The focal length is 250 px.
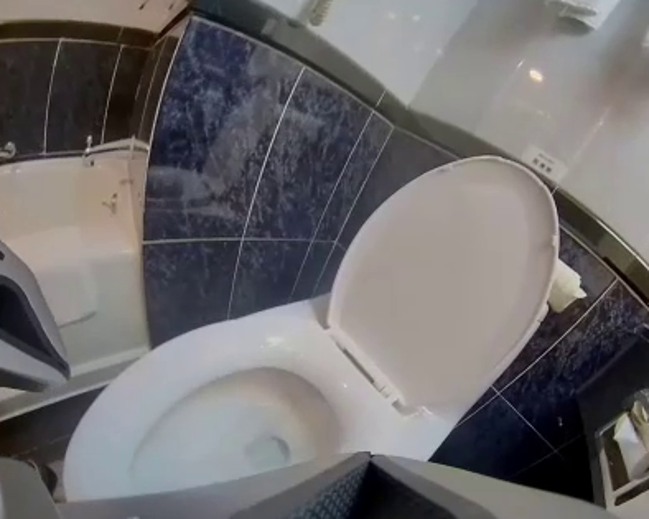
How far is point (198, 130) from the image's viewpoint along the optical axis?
1.483ft

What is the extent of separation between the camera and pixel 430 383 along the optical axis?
35.8cm

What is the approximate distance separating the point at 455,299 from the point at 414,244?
12.3 centimetres

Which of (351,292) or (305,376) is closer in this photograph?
(305,376)

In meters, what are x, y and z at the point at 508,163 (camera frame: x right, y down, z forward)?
(0.292, -0.179, 0.353)

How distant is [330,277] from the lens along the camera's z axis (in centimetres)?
92.5

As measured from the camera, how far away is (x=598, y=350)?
1.039 ft

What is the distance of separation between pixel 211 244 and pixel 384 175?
512 mm

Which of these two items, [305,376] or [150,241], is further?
[150,241]

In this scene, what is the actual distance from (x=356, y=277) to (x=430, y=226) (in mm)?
170

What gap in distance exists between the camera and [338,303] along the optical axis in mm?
500

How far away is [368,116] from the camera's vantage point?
646 millimetres

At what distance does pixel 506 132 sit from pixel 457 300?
454mm

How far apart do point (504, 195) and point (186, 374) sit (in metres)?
0.594

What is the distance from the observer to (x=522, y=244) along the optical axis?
32.1 cm

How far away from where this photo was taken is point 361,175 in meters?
0.771

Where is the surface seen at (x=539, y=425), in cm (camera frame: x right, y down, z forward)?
(53.5, 38.8, 37.9)

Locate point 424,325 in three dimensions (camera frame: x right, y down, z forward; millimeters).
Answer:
(170, 109, 391)

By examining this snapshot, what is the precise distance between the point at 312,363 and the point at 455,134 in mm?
650

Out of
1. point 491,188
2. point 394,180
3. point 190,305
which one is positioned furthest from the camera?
point 394,180

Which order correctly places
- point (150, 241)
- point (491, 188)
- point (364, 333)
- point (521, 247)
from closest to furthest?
point (521, 247) < point (491, 188) < point (364, 333) < point (150, 241)

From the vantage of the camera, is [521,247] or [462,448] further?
[462,448]

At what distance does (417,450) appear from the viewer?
0.314 m
